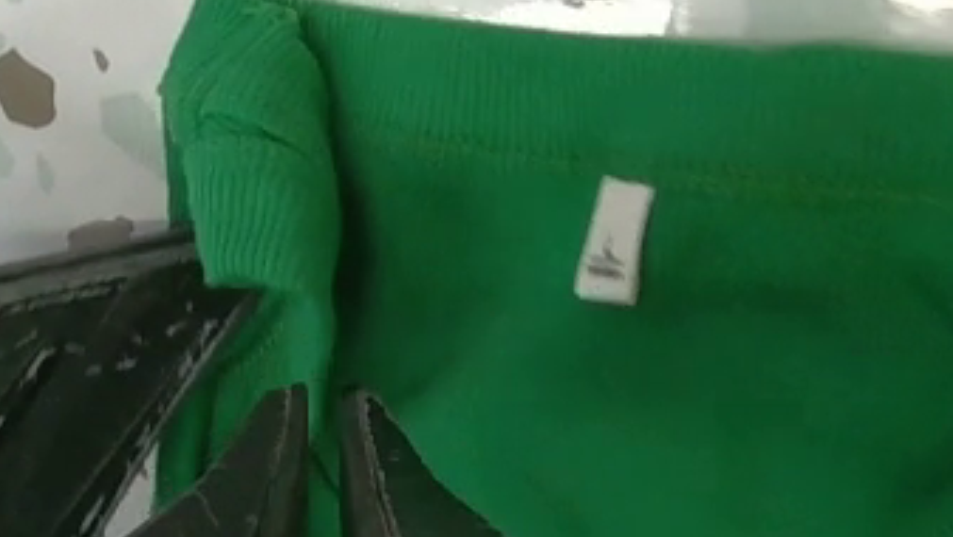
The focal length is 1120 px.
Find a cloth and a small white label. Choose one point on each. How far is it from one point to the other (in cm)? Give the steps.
Cloth: pixel (903, 380), depth: about 15.3 cm
Small white label: pixel (620, 221), depth: about 16.6 cm
Gap across the image: about 4.3 cm
Depth gap = 16.6 - 15.3 = 1.3 cm
Total distance = sqrt(gap across the image^2 + depth gap^2) = sqrt(4.3^2 + 1.3^2) = 4.5 cm
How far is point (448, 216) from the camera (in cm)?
18.4
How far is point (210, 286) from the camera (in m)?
0.19
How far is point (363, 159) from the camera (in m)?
0.19
